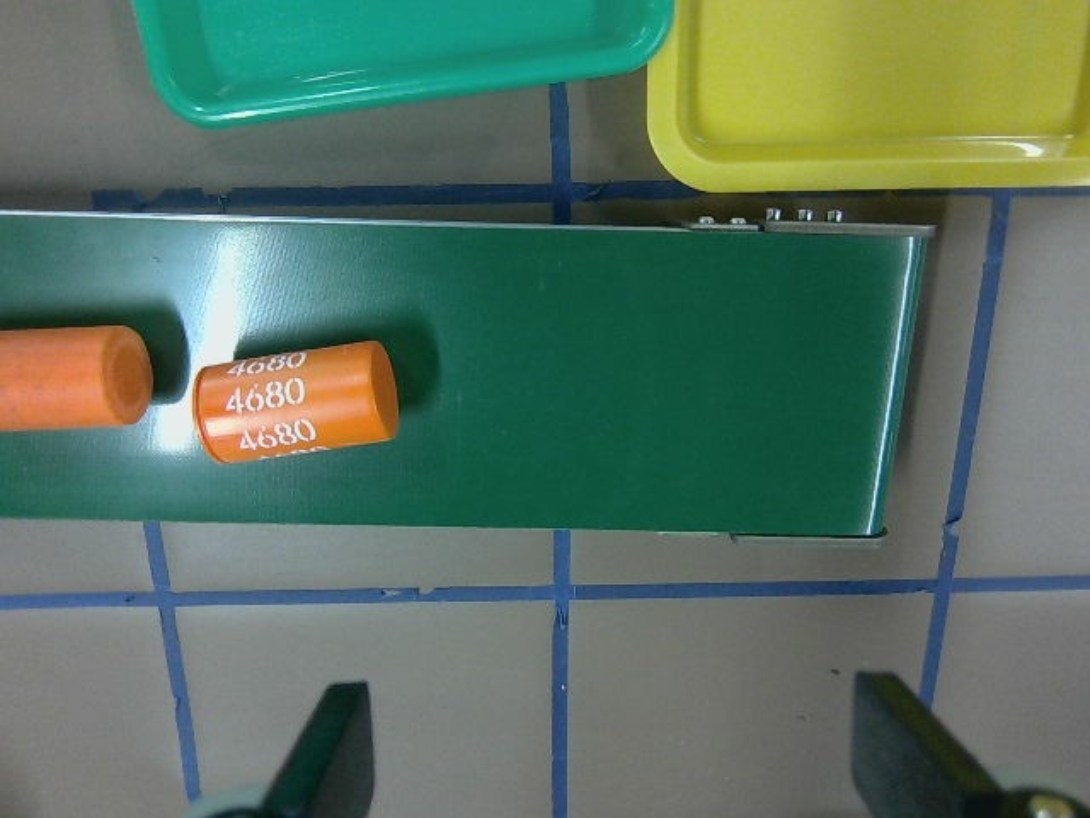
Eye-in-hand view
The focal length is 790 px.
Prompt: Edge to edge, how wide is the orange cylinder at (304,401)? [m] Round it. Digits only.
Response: 0.05

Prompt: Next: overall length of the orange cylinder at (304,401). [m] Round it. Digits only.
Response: 0.09

